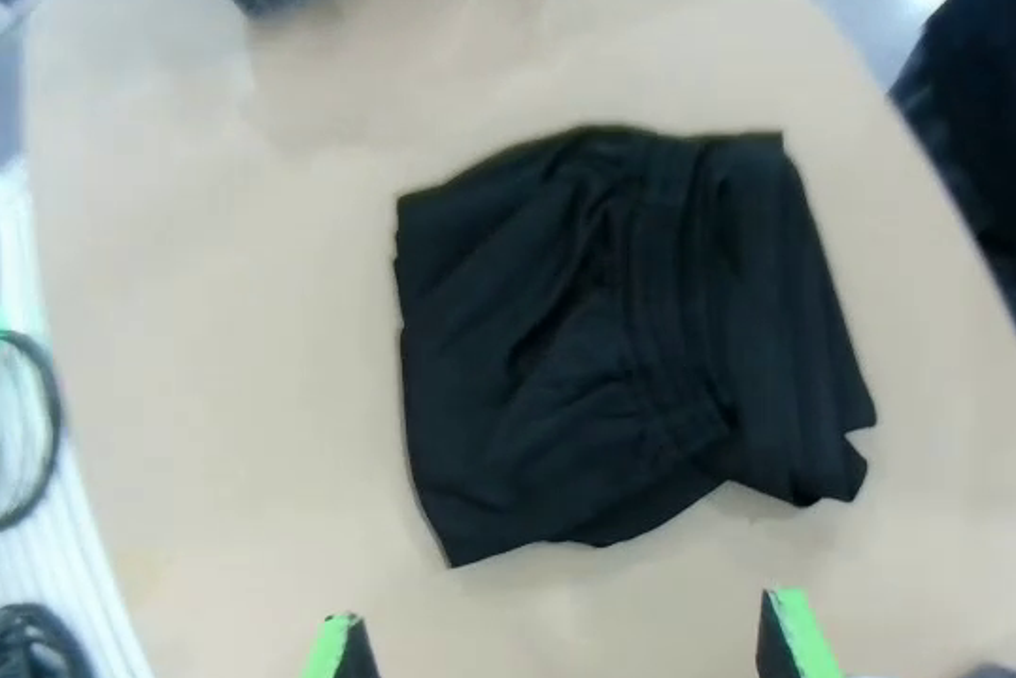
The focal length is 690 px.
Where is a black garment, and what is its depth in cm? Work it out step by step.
Pixel: (627, 337)
Endpoints: (404, 373), (833, 292)
Span in the image = √((833 − 404)² + (373 − 292)²) = 437 px
Real span ≈ 23.7 cm
Distance = focal length × real span / span in the image = 690 × 23.7 / 437 = 37.4 cm
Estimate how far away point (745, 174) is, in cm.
35.8
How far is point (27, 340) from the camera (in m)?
0.521
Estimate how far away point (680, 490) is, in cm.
35.9
